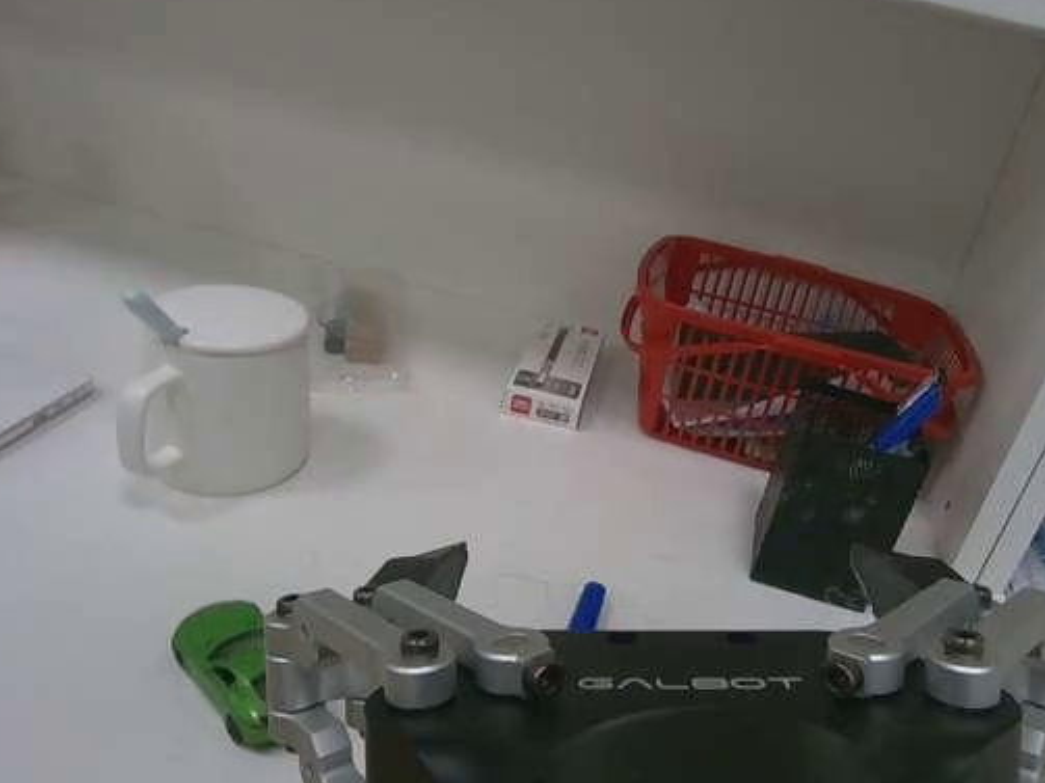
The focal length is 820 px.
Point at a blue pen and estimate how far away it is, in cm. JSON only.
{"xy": [593, 595], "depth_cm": 43.7}
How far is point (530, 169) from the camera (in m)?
0.715
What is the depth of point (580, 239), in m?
0.733
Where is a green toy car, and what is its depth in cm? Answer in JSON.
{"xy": [219, 649], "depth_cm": 35.0}
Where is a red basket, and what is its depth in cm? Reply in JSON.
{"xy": [740, 325], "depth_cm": 54.1}
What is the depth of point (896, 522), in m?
0.456
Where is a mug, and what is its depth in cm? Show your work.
Position in the image: (231, 379)
Opposite edges: (212, 285), (212, 495)
Apparent size = 495 − 285 = 210 px
Physical size ≈ 12.1 cm
Distance = focal length × physical size ÷ apparent size = 820 × 12.1 ÷ 210 = 47.2 cm
